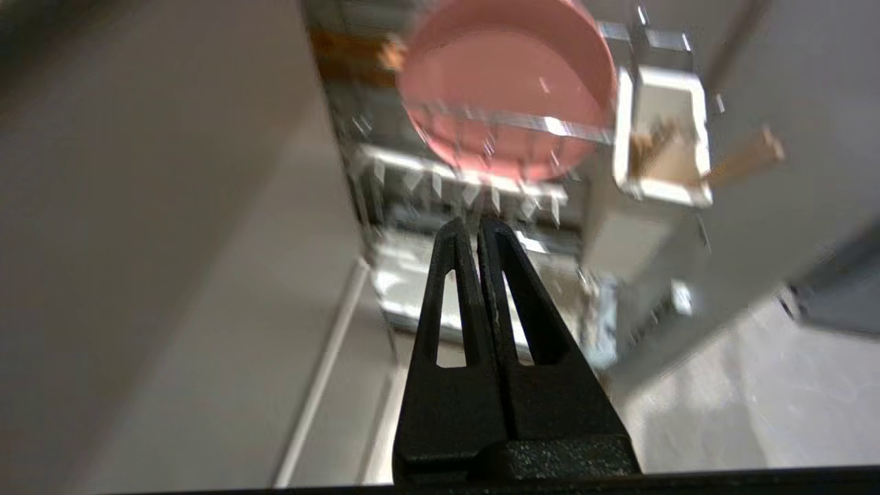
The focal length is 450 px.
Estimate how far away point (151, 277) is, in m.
0.208
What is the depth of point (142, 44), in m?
0.177
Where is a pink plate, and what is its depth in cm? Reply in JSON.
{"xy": [509, 56], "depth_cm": 42.2}
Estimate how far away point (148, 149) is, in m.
0.190
